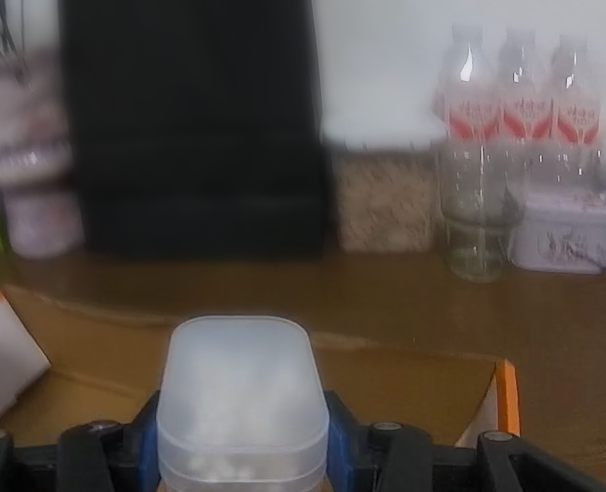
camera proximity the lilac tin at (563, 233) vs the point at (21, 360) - The point at (21, 360)
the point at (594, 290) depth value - 42.8 centimeters
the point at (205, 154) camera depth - 48.3 centimeters
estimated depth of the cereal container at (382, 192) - 48.5 centimeters
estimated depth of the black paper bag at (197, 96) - 46.3 centimeters
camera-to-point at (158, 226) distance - 51.4 centimeters
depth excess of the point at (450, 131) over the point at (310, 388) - 37.8 centimeters
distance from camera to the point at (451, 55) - 49.9 centimeters
